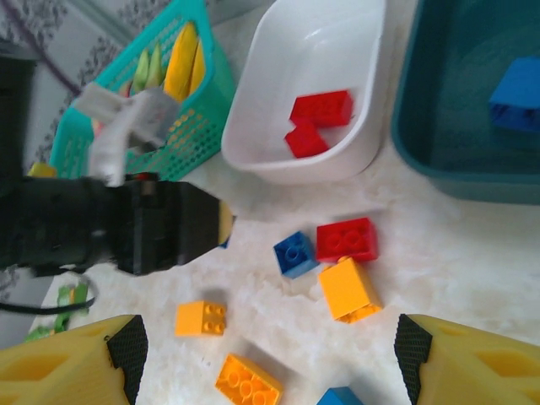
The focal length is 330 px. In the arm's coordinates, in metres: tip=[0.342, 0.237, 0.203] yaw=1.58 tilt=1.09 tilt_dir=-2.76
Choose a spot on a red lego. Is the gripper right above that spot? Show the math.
Red lego: pixel (348, 238)
Spot straight below the gripper: (428, 366)
Offset right in the image ≈ -0.037 m
Offset up in the image ≈ 0.099 m
Image right, in the arm's axes = (cos(yaw), sin(yaw)) = (cos(1.58), sin(1.58)) = (-0.009, 1.000)
Image up, in the arm's axes = (-sin(yaw), cos(yaw)) = (-1.000, -0.009)
Move = offset right × image right + offset up × image up = -0.037 × (-0.009, 1.000) + 0.099 × (-1.000, -0.009) = (-0.099, -0.038) m
New position = tip + move = (0.342, 0.237) + (-0.099, -0.038) = (0.243, 0.199) m
Length of the move = √((-0.099)² + (-0.038)²) = 0.106 m
Lined up (within 0.02 m)? 0.106 ≥ 0.02, so no
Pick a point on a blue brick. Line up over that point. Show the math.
Blue brick: pixel (295, 252)
Spot straight below the gripper: (428, 366)
Offset right in the image ≈ -0.091 m
Offset up in the image ≈ 0.100 m
Image right, in the arm's axes = (cos(yaw), sin(yaw)) = (cos(1.58), sin(1.58)) = (-0.009, 1.000)
Image up, in the arm's axes = (-sin(yaw), cos(yaw)) = (-1.000, -0.009)
Move = offset right × image right + offset up × image up = -0.091 × (-0.009, 1.000) + 0.100 × (-1.000, -0.009) = (-0.099, -0.092) m
New position = tip + move = (0.342, 0.237) + (-0.099, -0.092) = (0.243, 0.145) m
Length of the move = √((-0.099)² + (-0.092)²) = 0.135 m
Already lined up (within 0.02 m)? 0.135 ≥ 0.02, so no
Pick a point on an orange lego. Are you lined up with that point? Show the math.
Orange lego: pixel (351, 295)
Spot straight below the gripper: (428, 366)
Offset right in the image ≈ -0.037 m
Offset up in the image ≈ 0.048 m
Image right, in the arm's axes = (cos(yaw), sin(yaw)) = (cos(1.58), sin(1.58)) = (-0.009, 1.000)
Image up, in the arm's axes = (-sin(yaw), cos(yaw)) = (-1.000, -0.009)
Move = offset right × image right + offset up × image up = -0.037 × (-0.009, 1.000) + 0.048 × (-1.000, -0.009) = (-0.048, -0.037) m
New position = tip + move = (0.342, 0.237) + (-0.048, -0.037) = (0.294, 0.200) m
Length of the move = √((-0.048)² + (-0.037)²) = 0.061 m
Lined up (within 0.02 m)? 0.061 ≥ 0.02, so no
